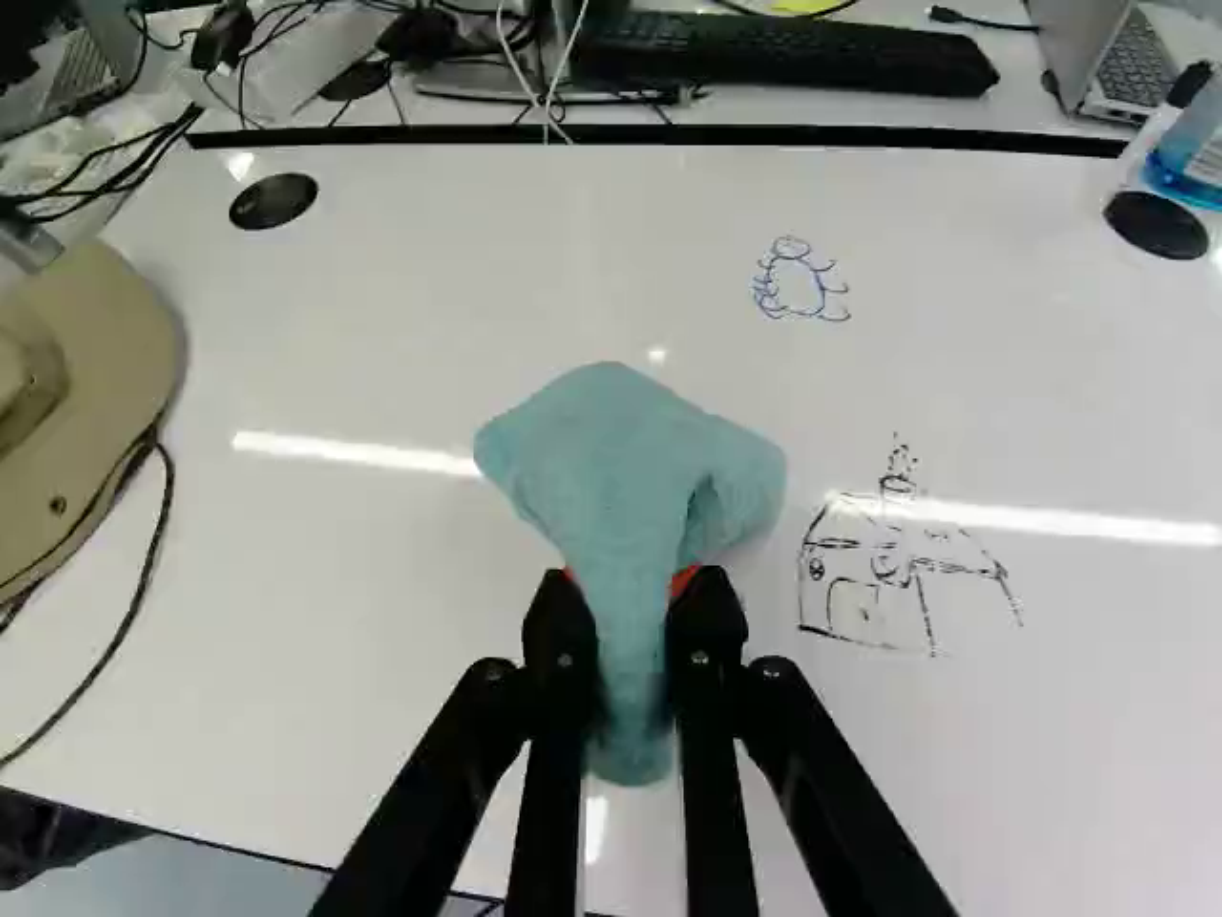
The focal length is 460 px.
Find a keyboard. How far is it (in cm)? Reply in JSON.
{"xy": [783, 54], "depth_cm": 46.4}
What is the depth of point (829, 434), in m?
0.309
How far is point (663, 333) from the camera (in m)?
0.354
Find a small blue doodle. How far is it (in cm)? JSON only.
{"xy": [800, 285], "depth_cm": 36.9}
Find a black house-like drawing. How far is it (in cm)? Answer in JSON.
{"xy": [898, 575], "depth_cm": 26.6}
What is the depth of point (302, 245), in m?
0.419
